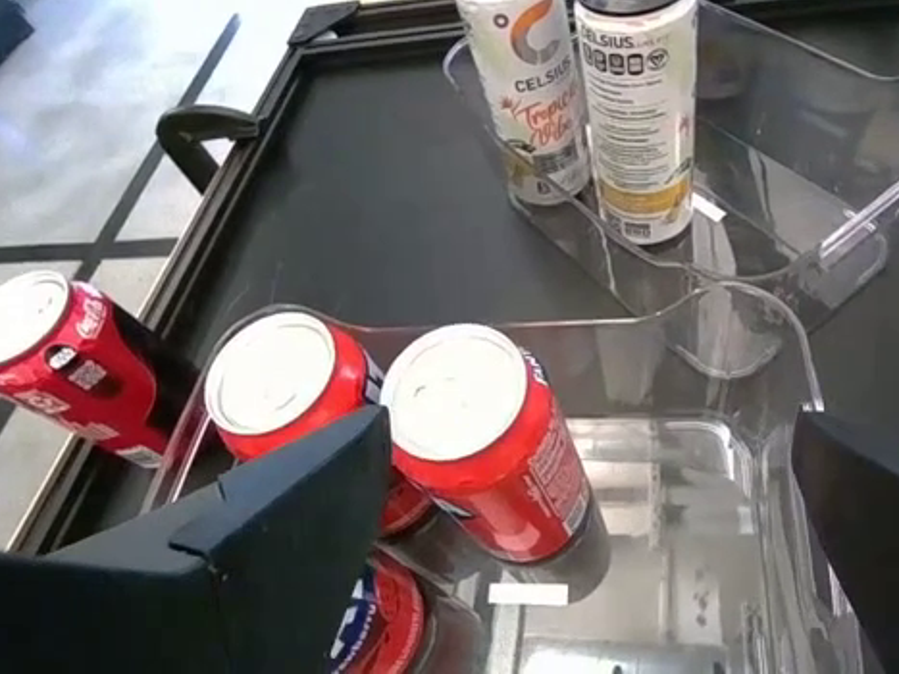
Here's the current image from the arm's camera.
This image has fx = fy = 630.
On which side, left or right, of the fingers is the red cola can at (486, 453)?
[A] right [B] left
[B]

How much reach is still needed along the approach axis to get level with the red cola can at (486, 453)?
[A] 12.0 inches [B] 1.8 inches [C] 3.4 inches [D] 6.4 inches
[C]

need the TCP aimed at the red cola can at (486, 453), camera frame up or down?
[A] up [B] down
[B]

